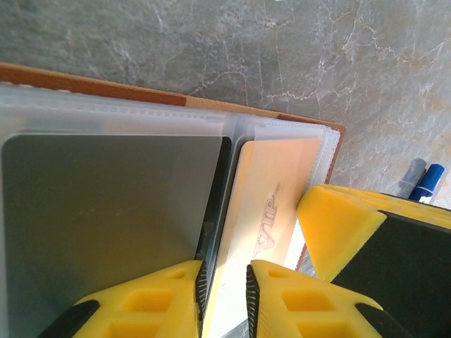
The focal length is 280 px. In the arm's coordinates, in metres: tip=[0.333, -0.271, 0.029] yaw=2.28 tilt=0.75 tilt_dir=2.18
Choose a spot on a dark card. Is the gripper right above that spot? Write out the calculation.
Dark card: at (106, 210)
Spot straight below the gripper: (215, 262)
Gap right in the picture ≈ -0.028 m
Gap up in the picture ≈ 0.038 m
Picture right, in the arm's axes = (cos(yaw), sin(yaw)) = (cos(2.28), sin(2.28)) = (-0.651, 0.759)
Picture up, in the arm's axes = (-sin(yaw), cos(yaw)) = (-0.759, -0.651)
Move = gap right × picture right + gap up × picture up = -0.028 × (-0.651, 0.759) + 0.038 × (-0.759, -0.651) = (-0.011, -0.046) m
New position = tip + move = (0.333, -0.271) + (-0.011, -0.046) = (0.322, -0.317) m
Distance to move = √((-0.011)² + (-0.046)²) = 0.047 m
Lined up (within 0.02 m)? 0.047 ≥ 0.02, so no
